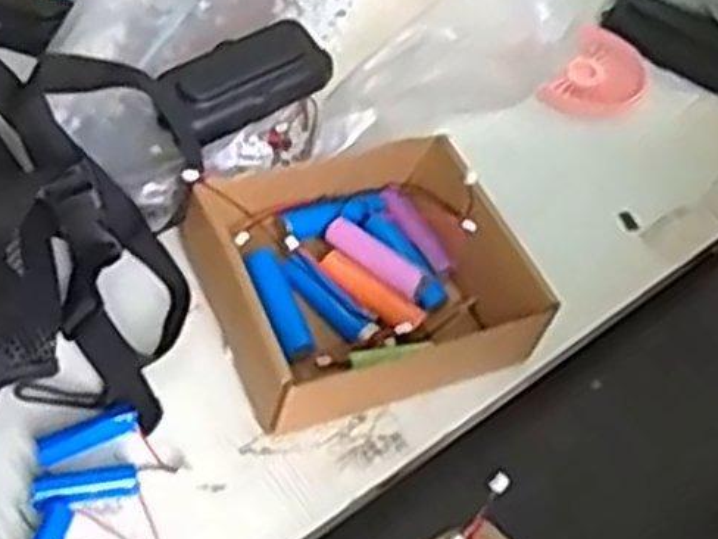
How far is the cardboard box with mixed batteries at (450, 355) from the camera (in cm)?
58.5
